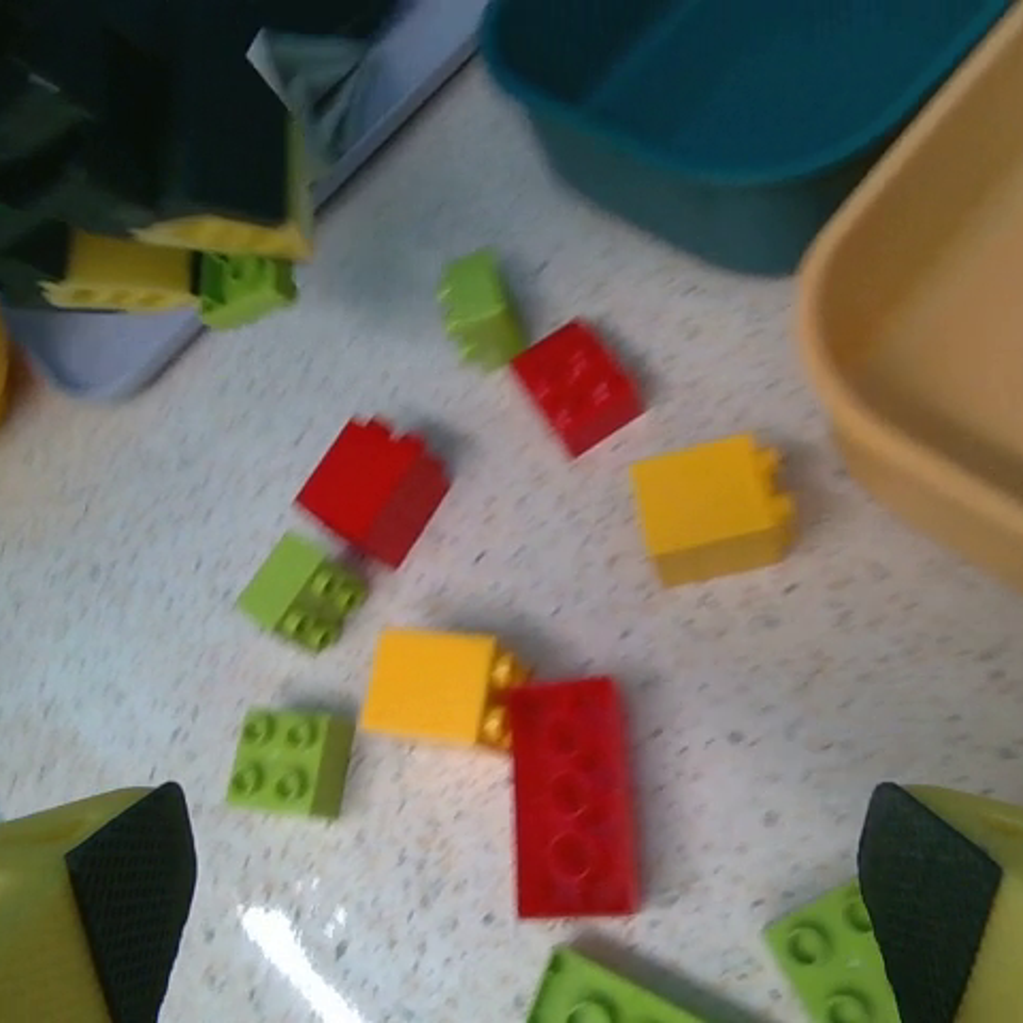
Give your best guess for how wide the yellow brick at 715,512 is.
42 mm

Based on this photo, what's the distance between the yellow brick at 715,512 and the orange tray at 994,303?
122 mm

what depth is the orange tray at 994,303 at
268 mm

